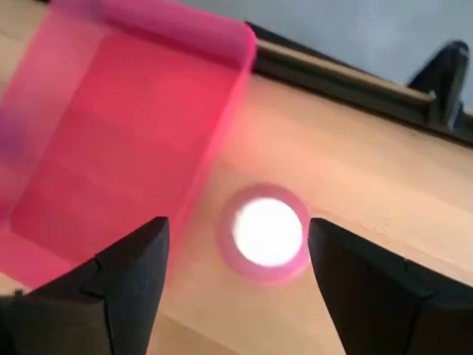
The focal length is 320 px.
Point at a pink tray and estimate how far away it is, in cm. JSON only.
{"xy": [108, 122], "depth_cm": 32.7}
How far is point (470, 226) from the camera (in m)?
0.270
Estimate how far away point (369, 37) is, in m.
1.197
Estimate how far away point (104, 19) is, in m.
0.328
